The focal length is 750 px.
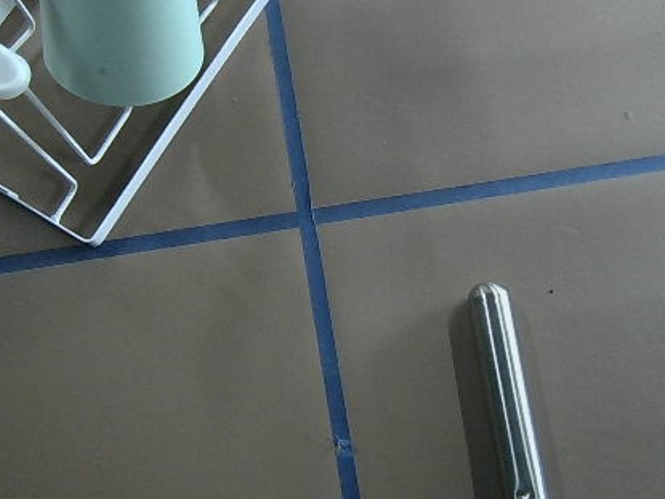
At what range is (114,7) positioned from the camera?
0.322 meters

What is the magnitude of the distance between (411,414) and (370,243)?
0.103m

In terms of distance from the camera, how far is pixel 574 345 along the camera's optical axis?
432 millimetres

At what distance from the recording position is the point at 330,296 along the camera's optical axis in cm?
43.7

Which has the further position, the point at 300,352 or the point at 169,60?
the point at 300,352

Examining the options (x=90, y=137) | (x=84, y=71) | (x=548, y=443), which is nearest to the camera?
(x=84, y=71)

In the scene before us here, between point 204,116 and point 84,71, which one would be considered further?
point 204,116

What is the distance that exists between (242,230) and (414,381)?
0.134 metres

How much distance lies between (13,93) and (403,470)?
27.6 cm

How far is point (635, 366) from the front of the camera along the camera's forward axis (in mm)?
429

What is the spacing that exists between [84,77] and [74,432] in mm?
198

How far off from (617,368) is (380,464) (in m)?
0.150

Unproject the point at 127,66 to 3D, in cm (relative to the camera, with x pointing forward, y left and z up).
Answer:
(34.3, 9.2, 8.2)

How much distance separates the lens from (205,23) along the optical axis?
1.526ft

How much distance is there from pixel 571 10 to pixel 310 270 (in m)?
0.233

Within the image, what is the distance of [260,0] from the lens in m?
0.465

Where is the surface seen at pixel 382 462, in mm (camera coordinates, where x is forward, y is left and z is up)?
(419, -28, -121)

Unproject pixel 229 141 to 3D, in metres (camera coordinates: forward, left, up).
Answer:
(0.453, 0.061, 0.064)

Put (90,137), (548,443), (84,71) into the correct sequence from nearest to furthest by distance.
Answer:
(84,71), (548,443), (90,137)

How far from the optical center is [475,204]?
0.447 metres

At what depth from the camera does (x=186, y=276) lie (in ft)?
1.438

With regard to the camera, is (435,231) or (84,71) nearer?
(84,71)

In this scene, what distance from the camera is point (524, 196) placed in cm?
44.8
